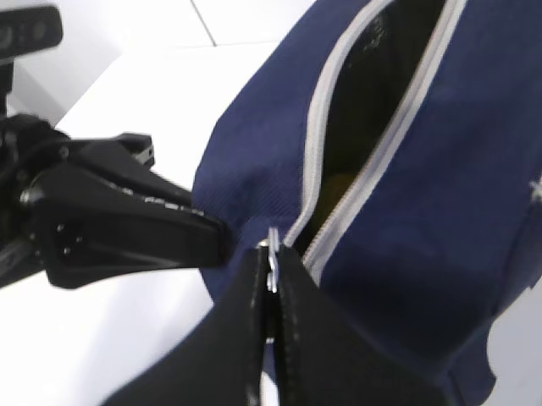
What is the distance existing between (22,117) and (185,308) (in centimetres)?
26.6

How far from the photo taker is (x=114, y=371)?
402 mm

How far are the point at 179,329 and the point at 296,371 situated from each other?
14.44 inches

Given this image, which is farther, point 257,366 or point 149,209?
point 149,209

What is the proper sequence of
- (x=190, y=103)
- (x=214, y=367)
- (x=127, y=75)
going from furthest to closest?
(x=127, y=75)
(x=190, y=103)
(x=214, y=367)

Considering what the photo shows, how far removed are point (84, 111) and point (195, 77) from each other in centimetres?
24.5

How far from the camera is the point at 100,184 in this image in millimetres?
186

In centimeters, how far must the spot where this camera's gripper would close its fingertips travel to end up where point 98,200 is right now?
9.7

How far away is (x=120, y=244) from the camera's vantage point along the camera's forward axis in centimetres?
19.3

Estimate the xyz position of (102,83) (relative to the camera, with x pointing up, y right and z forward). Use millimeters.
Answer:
(207, -338, 832)

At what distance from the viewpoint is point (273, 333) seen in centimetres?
10.6

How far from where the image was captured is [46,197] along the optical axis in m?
0.175

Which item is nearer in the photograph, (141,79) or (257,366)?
(257,366)

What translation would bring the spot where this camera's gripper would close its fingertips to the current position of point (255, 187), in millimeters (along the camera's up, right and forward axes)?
(25, -5, 33)

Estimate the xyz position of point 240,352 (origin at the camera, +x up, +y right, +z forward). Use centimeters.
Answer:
(-2.8, -0.5, 7.0)

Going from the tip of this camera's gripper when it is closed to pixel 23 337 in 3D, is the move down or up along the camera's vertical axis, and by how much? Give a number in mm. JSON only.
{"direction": "down", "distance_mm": 147}

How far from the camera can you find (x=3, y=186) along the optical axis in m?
0.178

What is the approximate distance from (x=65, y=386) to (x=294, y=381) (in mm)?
444

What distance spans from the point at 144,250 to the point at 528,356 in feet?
0.859

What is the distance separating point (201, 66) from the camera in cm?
71.2

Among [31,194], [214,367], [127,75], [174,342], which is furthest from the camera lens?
[127,75]

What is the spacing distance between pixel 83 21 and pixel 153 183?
70.7 centimetres

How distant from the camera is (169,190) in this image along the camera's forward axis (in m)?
0.191

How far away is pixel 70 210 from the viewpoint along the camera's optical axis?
17.8 cm

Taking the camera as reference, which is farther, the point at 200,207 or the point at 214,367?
the point at 200,207

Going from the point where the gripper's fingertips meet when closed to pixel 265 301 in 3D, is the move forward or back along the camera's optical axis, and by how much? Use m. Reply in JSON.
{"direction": "back", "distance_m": 0.024}

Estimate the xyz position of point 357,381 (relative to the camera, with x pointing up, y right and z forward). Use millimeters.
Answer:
(-28, 12, 61)
